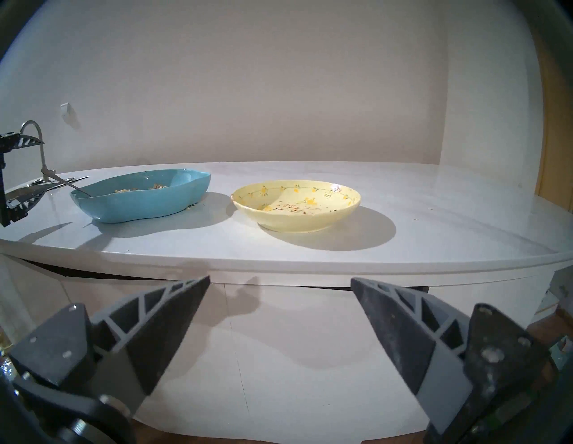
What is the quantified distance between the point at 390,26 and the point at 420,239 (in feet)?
3.908

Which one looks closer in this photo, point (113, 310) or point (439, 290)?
point (113, 310)

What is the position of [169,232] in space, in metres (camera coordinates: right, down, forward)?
(-0.156, 0.020, 0.289)

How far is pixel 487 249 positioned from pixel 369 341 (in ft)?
0.667

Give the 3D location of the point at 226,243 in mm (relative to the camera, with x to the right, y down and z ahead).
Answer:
(-70, 31, 266)

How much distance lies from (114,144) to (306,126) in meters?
1.079

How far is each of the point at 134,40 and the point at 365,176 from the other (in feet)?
4.328

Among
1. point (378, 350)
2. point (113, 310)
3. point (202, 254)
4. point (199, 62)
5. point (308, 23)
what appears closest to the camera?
point (113, 310)

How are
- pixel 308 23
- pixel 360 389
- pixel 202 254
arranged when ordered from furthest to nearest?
pixel 308 23 → pixel 360 389 → pixel 202 254

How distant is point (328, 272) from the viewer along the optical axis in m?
0.236

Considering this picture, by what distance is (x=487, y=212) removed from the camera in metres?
0.375

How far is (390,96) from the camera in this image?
102.1 centimetres

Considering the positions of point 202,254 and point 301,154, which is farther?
point 301,154

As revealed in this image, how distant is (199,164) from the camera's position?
928 millimetres

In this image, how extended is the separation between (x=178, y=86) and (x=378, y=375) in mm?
1327

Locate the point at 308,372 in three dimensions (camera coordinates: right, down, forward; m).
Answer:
(0.035, 0.213, 0.278)

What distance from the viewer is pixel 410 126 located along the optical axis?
1073 millimetres

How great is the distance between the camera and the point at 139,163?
45.46 inches

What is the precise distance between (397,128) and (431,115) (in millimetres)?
211

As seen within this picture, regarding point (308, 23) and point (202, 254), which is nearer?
point (202, 254)

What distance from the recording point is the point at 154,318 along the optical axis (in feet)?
0.219

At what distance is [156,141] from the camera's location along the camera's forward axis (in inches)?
43.68

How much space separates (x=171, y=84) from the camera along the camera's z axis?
1.001m
